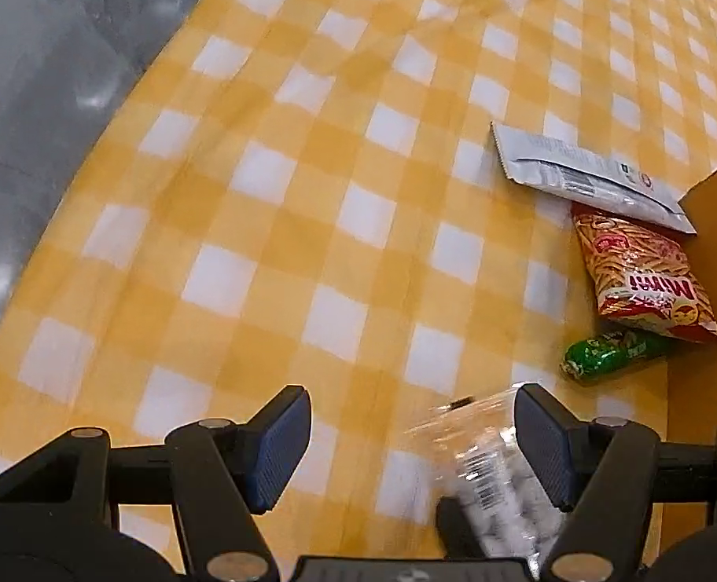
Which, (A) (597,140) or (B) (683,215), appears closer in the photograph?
(B) (683,215)

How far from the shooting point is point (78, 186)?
25.6 cm

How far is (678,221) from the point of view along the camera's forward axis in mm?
330

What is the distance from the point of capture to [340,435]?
24.7cm

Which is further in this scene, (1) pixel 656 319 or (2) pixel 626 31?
(2) pixel 626 31

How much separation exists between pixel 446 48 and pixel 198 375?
0.26m

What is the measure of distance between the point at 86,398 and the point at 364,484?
121 millimetres

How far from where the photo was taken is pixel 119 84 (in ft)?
2.45

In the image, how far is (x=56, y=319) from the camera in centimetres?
22.6

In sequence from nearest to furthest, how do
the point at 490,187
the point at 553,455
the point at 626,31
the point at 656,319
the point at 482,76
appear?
the point at 553,455 < the point at 656,319 < the point at 490,187 < the point at 482,76 < the point at 626,31

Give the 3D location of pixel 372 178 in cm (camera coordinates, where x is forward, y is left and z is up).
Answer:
(30.3, -0.7, 5.9)

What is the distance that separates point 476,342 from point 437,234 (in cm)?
6.0

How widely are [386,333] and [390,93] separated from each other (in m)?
0.15

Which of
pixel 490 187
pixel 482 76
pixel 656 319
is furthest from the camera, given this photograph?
pixel 482 76

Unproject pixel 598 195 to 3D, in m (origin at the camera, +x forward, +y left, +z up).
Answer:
(0.316, -0.138, 0.055)

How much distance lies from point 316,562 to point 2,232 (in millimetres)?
713

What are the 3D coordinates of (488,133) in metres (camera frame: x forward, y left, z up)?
(0.344, -0.079, 0.096)

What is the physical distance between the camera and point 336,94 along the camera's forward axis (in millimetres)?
318

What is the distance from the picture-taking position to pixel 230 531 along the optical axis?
0.07 metres

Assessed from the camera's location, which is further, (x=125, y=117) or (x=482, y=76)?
(x=482, y=76)

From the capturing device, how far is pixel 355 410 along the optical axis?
0.829ft

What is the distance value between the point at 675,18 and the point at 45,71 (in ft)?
2.69

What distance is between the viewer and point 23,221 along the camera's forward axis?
63.6cm
